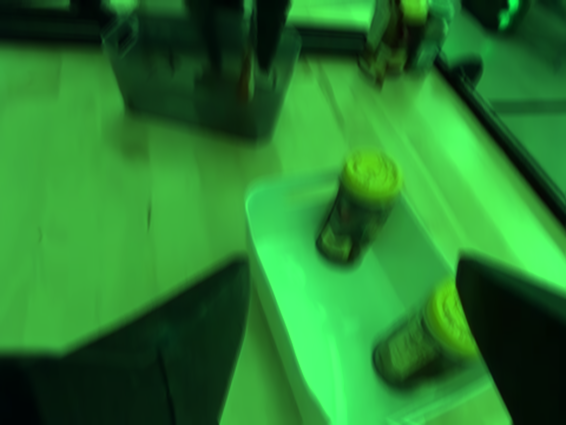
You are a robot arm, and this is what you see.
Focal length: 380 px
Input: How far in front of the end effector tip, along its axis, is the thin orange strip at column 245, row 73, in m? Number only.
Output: 0.34
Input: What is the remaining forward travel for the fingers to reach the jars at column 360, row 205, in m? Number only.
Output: 0.19
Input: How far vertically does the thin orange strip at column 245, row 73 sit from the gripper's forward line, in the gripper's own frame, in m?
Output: up by 0.05
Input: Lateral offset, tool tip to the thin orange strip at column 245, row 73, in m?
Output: left by 0.08
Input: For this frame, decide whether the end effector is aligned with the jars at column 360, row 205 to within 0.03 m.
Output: no
